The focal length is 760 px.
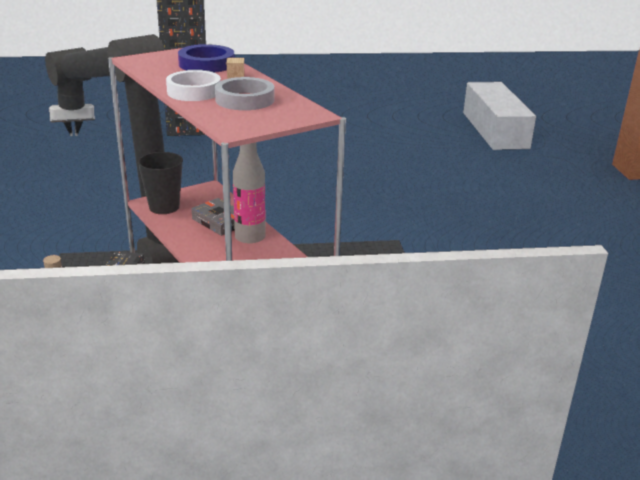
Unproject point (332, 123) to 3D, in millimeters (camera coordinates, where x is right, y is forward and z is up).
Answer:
(20, 1215, 185)

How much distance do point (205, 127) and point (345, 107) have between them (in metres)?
3.803

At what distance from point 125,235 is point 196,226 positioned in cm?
196.5

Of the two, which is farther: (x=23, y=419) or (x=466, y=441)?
(x=466, y=441)

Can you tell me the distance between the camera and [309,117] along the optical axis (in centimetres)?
122.2

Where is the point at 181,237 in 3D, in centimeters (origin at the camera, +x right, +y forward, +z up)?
(-27.1, 149.6, 0.5)

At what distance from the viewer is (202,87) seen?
1.268 m

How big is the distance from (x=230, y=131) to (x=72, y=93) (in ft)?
3.568

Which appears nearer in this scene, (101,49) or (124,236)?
(101,49)

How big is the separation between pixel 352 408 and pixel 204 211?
2.020 ft

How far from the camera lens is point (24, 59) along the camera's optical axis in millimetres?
5610

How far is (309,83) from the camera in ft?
17.388

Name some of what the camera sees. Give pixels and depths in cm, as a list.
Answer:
- block (235, 67): 137.0 cm
- box (212, 216): 151.7 cm

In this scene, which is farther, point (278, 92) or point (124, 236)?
point (124, 236)

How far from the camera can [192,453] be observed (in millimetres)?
1075

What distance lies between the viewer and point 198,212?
153.4 cm

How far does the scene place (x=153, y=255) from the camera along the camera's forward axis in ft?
5.894

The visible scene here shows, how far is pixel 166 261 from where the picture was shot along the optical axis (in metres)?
1.821
